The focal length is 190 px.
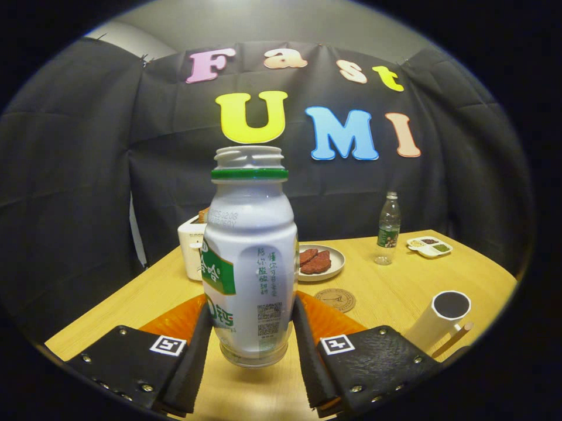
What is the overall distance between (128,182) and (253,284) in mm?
857

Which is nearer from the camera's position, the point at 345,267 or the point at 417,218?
the point at 345,267

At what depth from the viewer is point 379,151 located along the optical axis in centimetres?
78.7

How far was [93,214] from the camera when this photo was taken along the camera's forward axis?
44.5cm

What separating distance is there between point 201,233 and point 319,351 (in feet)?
1.14

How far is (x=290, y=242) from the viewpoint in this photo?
0.301ft

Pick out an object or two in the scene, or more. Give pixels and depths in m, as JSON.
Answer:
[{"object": "counter", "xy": [391, 293], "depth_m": 0.323}, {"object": "bottle", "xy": [250, 262], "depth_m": 0.083}, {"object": "coaster", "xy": [335, 299], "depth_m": 0.334}]

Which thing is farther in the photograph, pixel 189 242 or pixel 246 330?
pixel 189 242

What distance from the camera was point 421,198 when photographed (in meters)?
0.85

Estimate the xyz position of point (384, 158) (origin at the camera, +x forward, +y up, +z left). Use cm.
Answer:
(79.4, 28.5, -50.4)

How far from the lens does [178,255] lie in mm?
514

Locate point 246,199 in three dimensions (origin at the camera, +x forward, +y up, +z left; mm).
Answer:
(85, 6, 16)

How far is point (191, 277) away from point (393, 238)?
51.1 cm

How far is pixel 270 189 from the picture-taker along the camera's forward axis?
90mm

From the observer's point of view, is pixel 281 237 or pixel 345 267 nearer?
pixel 281 237

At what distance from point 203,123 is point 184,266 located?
2.083 ft

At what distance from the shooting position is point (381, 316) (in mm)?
258

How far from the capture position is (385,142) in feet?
2.58
